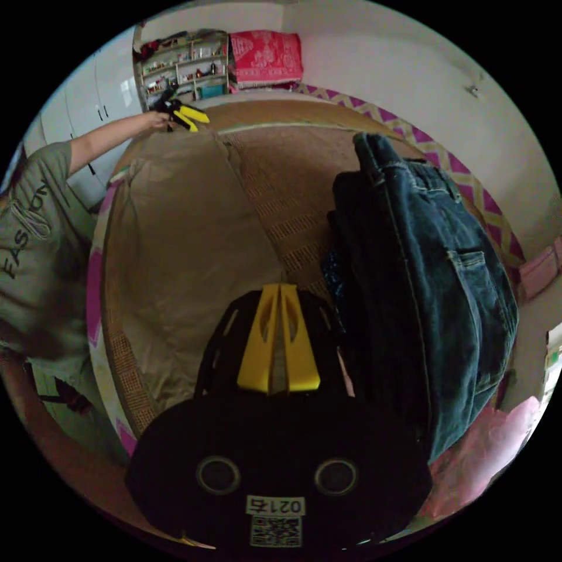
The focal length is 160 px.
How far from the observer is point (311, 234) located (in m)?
0.350

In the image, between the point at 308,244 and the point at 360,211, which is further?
the point at 308,244

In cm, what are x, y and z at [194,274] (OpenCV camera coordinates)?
(-16.3, -2.1, 28.4)

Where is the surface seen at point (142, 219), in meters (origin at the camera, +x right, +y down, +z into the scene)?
(-0.366, -0.175, 0.321)

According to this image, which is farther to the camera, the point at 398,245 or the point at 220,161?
the point at 220,161

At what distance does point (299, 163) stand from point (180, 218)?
0.418 metres

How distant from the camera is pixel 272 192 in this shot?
0.394 metres

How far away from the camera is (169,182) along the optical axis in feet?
1.227

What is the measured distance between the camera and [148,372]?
0.702ft

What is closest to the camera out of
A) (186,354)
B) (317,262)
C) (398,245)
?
(398,245)

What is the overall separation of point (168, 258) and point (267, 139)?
0.653 m

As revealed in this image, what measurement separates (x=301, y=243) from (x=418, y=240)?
232 mm

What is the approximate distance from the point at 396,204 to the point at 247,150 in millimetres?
603

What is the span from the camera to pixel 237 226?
32.4 cm

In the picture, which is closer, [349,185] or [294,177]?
[349,185]

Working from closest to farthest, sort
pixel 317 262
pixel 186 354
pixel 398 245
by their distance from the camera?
pixel 398 245 → pixel 186 354 → pixel 317 262

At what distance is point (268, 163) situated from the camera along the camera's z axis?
1.501ft

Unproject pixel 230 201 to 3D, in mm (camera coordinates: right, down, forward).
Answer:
(-117, -194, 343)

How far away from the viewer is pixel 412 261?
0.133m

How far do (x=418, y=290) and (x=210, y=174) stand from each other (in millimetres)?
526

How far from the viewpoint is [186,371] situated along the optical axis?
0.226 m

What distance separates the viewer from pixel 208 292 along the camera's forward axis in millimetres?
275

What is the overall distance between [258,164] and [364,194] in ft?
1.413
